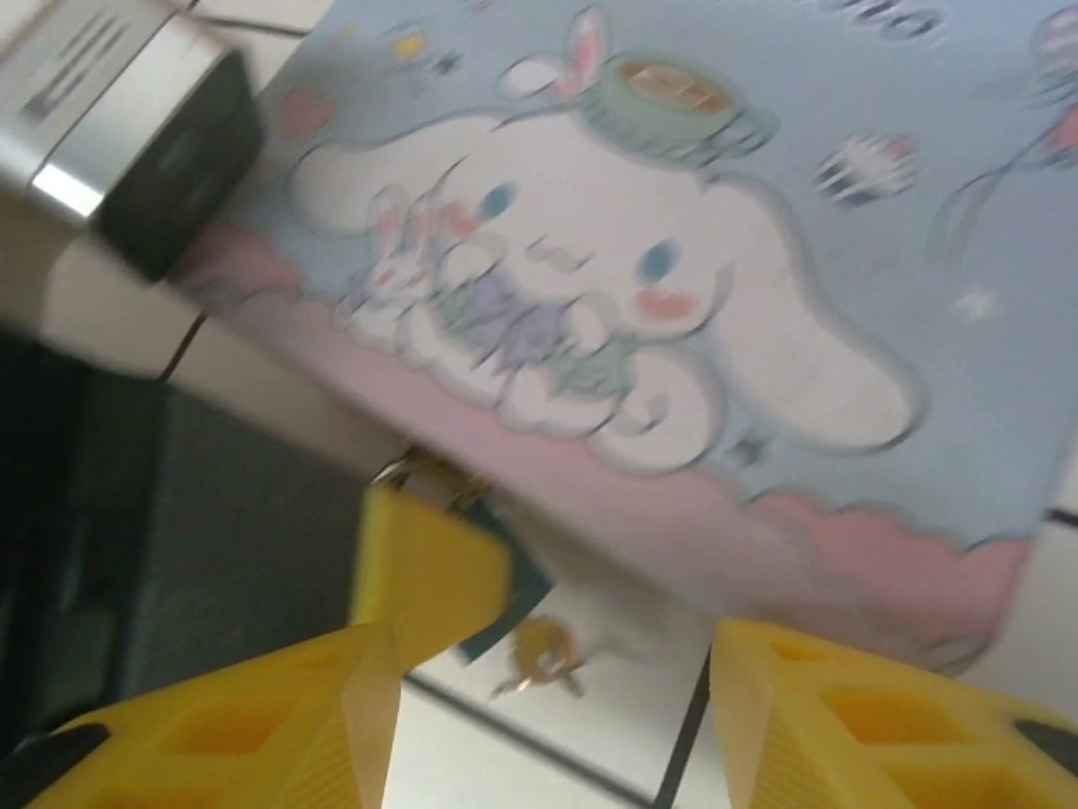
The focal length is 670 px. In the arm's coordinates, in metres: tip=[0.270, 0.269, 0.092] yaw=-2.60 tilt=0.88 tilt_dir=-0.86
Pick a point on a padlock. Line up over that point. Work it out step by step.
Padlock: pixel (536, 649)
Spot straight below the gripper: (621, 671)
Gap right in the image ≈ -0.021 m
Gap up in the image ≈ 0.006 m
Image right, in the arm's axes = (cos(yaw), sin(yaw)) = (cos(-2.60), sin(-2.60)) = (-0.857, -0.516)
Image up, in the arm's axes = (-sin(yaw), cos(yaw)) = (0.516, -0.857)
Move = gap right × image right + gap up × image up = -0.021 × (-0.857, -0.516) + 0.006 × (0.516, -0.857) = (0.021, 0.006) m
New position = tip + move = (0.270, 0.269) + (0.021, 0.006) = (0.291, 0.275) m
Length of the move = √(0.021² + 0.006²) = 0.022 m
Lined up already (within 0.02 m)? 0.022 ≥ 0.02, so no
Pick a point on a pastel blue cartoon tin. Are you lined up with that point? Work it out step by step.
Pastel blue cartoon tin: pixel (875, 187)
Spot straight below the gripper: (621, 671)
Gap right in the image ≈ 0.058 m
Gap up in the image ≈ 0.075 m
Image right, in the arm's axes = (cos(yaw), sin(yaw)) = (cos(-2.60), sin(-2.60)) = (-0.857, -0.516)
Image up, in the arm's axes = (-sin(yaw), cos(yaw)) = (0.516, -0.857)
Move = gap right × image right + gap up × image up = 0.058 × (-0.857, -0.516) + 0.075 × (0.516, -0.857) = (-0.011, -0.094) m
New position = tip + move = (0.270, 0.269) + (-0.011, -0.094) = (0.259, 0.175) m
Length of the move = √((-0.011)² + (-0.094)²) = 0.095 m
Lined up (within 0.02 m)? 0.095 ≥ 0.02, so no
